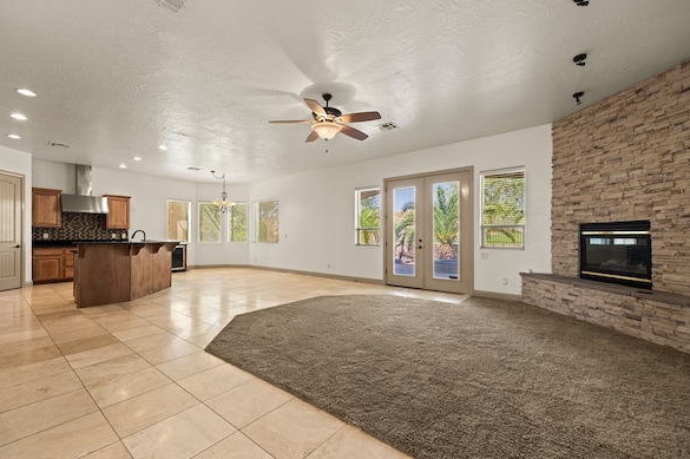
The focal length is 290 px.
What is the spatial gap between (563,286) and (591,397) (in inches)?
105

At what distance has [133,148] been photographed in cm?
619

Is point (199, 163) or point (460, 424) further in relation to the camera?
point (199, 163)

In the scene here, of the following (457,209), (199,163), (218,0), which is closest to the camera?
(218,0)

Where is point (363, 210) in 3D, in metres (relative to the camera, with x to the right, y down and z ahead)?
(0.49, -0.50, 7.56)

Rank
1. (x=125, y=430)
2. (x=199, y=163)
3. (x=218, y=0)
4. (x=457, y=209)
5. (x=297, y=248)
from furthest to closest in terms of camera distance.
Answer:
1. (x=297, y=248)
2. (x=199, y=163)
3. (x=457, y=209)
4. (x=218, y=0)
5. (x=125, y=430)

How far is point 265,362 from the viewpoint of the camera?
8.91ft

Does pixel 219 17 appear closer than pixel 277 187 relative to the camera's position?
Yes

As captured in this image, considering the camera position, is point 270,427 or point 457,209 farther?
point 457,209

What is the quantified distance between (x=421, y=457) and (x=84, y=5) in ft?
13.3

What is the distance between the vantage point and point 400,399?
2.10 meters

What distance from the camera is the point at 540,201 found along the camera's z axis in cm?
508

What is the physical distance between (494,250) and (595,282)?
1.60m

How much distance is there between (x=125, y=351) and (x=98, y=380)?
2.09ft

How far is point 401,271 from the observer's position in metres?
6.83

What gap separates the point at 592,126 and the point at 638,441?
14.2 ft

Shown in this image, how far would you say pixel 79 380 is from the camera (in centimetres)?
240

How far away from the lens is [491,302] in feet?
16.9

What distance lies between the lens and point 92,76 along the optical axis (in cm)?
339

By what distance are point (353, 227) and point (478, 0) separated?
5.68 metres

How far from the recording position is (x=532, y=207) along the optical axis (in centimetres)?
517

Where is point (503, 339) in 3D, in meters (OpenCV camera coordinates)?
(1.82, 1.26, 3.34)

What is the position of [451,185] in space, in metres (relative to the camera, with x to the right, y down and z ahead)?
(2.25, -0.93, 6.13)
